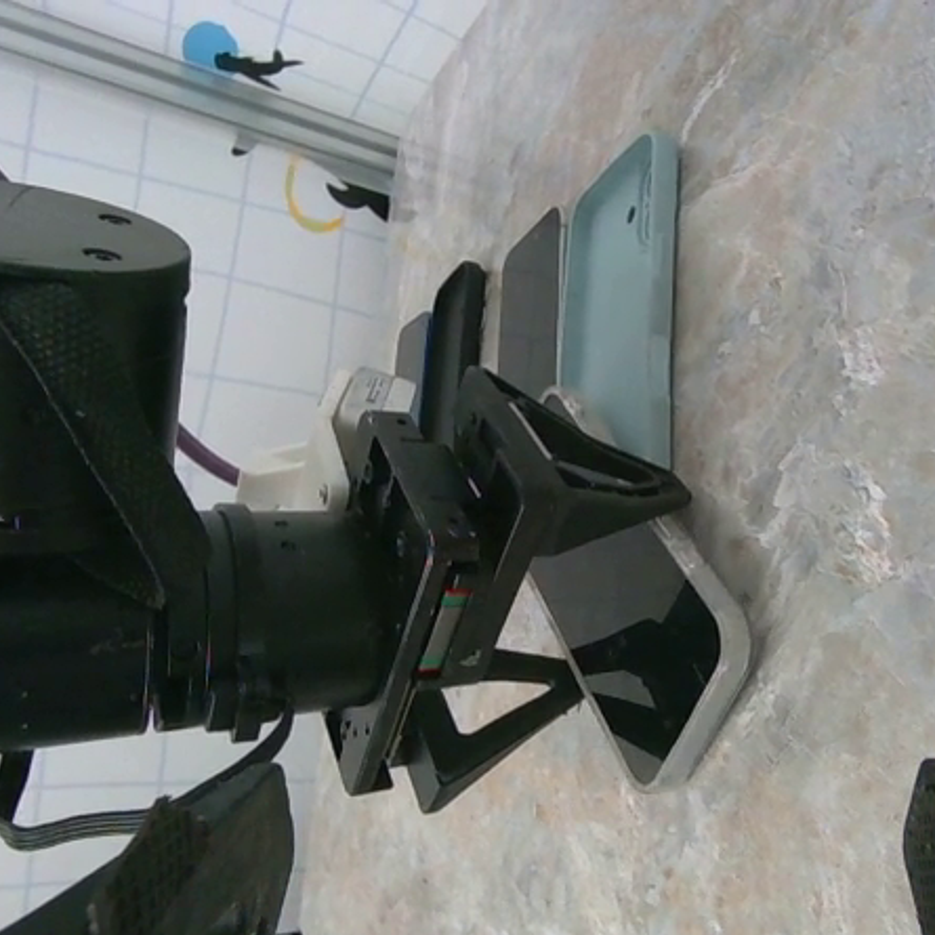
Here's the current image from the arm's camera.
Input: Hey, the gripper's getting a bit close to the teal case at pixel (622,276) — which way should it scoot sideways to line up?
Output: Right
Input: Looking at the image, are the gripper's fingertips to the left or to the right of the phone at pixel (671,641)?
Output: Left
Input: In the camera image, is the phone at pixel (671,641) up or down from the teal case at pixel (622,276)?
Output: Down
